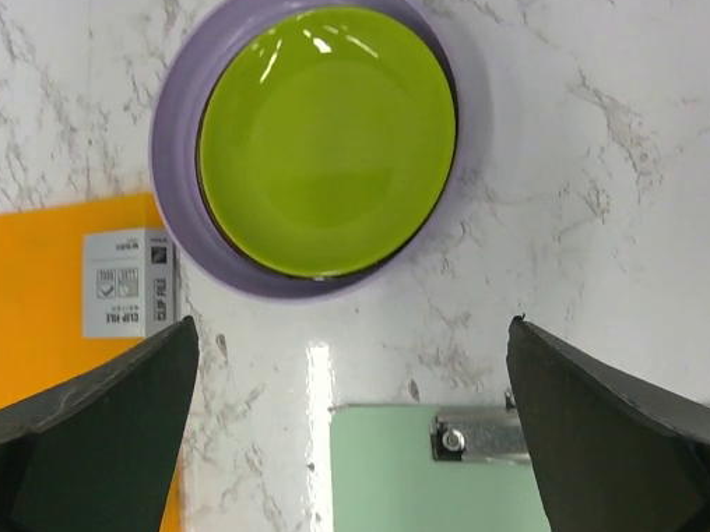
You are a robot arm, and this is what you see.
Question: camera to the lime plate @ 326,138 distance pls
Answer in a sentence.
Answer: In camera coordinates, the lime plate @ 326,138 has a depth of 323 millimetres.

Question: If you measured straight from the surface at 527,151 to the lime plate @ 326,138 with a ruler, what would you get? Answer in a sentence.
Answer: A straight line from the surface at 527,151 to the lime plate @ 326,138 would be 115 millimetres long.

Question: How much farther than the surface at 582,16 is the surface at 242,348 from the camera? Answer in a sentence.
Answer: Measured from the camera, the surface at 242,348 sits behind the surface at 582,16 by 55 millimetres.

